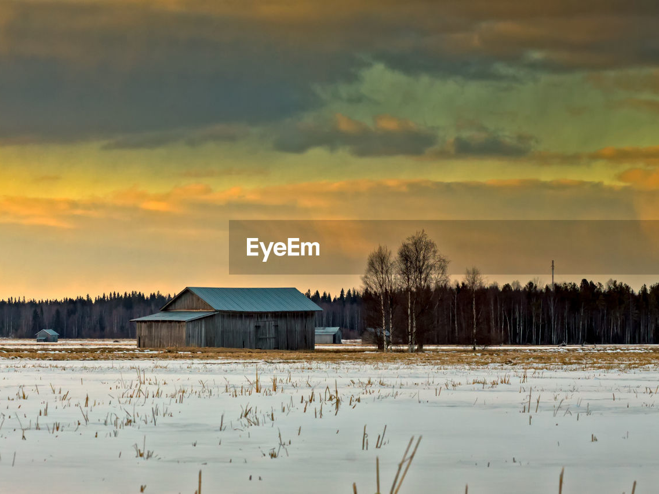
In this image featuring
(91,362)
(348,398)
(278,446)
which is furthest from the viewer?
(91,362)

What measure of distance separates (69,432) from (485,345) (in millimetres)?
70527

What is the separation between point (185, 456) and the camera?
8.55 metres

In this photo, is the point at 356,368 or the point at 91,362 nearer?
the point at 356,368

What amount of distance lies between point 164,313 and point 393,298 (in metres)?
22.3

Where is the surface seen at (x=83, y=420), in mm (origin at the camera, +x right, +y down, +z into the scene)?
(-3514, 2482, 11835)

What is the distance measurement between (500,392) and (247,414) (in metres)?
7.30

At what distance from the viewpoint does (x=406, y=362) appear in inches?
1462

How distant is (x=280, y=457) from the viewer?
27.7 feet

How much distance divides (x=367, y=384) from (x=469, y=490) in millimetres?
13163

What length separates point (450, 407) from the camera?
14.0 metres

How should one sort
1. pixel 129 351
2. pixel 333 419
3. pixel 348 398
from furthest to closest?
pixel 129 351, pixel 348 398, pixel 333 419

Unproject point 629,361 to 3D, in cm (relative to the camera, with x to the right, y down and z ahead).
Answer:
(1414, 542, 3882)

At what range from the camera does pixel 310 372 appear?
2724cm

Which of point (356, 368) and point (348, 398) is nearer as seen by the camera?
point (348, 398)

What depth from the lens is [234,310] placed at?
7355 cm

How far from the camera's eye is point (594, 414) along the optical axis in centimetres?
1299

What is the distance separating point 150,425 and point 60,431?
1229mm

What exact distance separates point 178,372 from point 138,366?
22.1 feet

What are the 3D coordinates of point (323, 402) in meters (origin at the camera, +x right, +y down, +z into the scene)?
(-0.10, 2.79, 14.86)

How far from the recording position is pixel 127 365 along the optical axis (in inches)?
1381

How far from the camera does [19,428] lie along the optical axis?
10.9 meters

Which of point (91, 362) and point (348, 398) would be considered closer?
point (348, 398)
